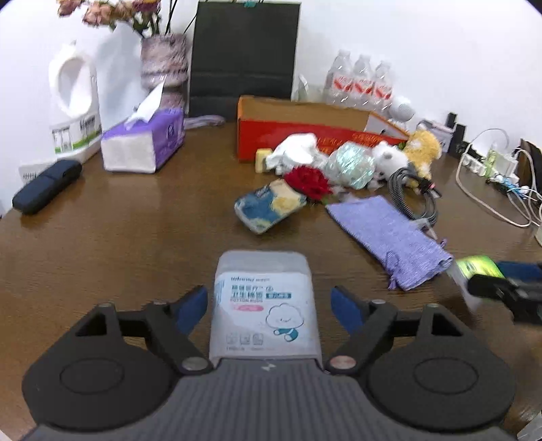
**Which one's further back, the surface at (346, 224) or the surface at (213, 162)?**
I'd go with the surface at (213, 162).

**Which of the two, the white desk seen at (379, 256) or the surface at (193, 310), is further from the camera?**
I can't find the white desk in this picture.

**Range to the surface at (430, 325)?**
Around 71 mm.

